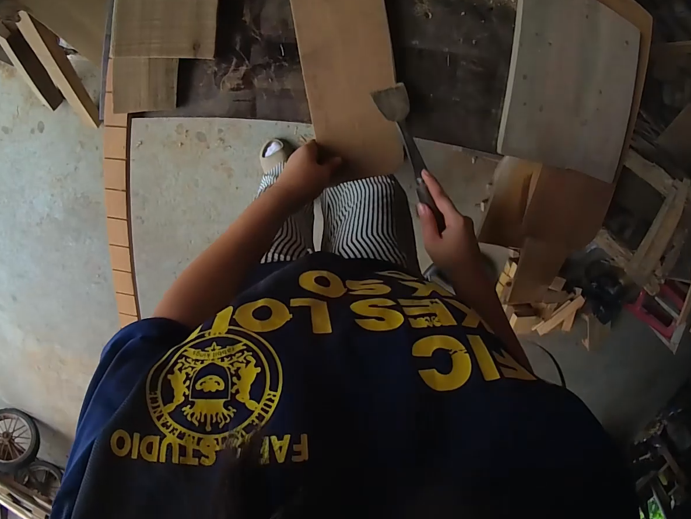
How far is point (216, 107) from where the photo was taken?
45.5 centimetres

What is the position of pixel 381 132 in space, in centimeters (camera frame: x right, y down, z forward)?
(5.2, -18.0, 48.6)

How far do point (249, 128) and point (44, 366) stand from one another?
185.2cm

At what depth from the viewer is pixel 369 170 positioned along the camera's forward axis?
0.528 meters

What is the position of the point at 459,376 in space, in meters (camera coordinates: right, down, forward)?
(0.071, 0.072, 0.205)

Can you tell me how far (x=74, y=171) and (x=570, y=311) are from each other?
2500 millimetres

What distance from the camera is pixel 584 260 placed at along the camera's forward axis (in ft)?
4.624

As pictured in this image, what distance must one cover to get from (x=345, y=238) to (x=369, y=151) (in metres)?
0.214

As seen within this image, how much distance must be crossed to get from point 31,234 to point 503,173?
73.17 inches

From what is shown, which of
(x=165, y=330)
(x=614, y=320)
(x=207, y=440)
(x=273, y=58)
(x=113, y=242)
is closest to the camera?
(x=207, y=440)

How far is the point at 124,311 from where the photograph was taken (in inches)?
23.15

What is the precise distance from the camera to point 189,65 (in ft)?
1.356

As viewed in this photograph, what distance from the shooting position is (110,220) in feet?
1.652

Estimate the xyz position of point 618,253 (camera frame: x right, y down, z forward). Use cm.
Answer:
(118.8, -2.3, 122.2)

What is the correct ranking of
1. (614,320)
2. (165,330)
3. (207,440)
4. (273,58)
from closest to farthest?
1. (207,440)
2. (165,330)
3. (273,58)
4. (614,320)

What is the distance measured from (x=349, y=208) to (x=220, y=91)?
0.393 metres

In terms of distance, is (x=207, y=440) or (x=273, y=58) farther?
(x=273, y=58)

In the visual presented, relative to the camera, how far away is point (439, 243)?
46.9 cm

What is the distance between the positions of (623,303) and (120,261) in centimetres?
241.9

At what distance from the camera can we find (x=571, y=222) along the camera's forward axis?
571 mm

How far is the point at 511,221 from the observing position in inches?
23.09

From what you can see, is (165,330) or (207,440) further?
(165,330)
